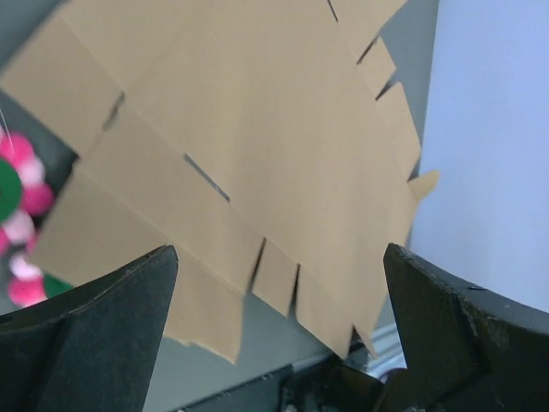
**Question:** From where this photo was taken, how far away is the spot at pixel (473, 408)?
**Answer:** About 3 inches.

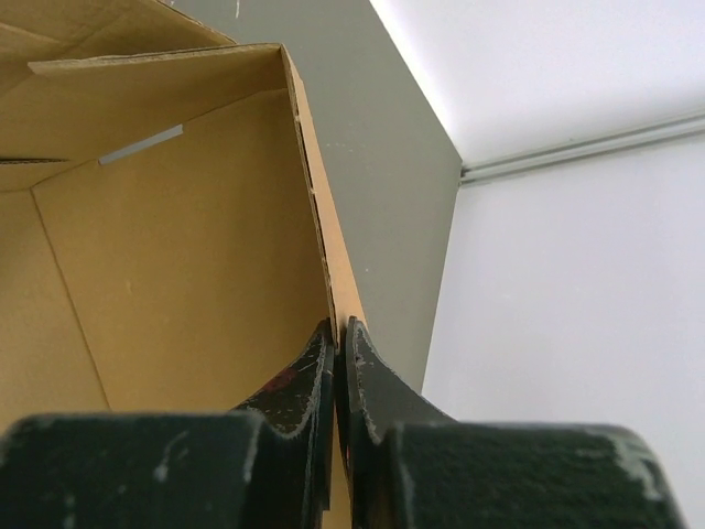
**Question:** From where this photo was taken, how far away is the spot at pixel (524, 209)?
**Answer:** About 28 inches.

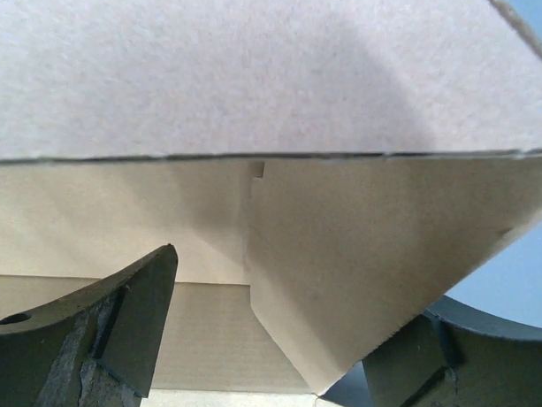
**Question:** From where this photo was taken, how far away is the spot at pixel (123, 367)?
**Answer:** About 4 inches.

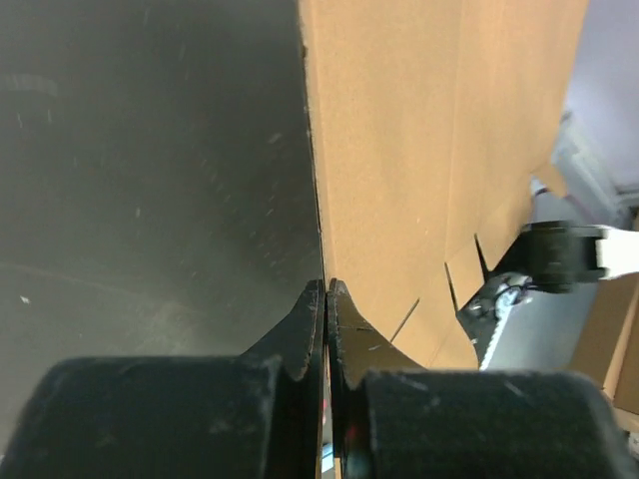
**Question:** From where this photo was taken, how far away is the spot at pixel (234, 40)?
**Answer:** About 16 inches.

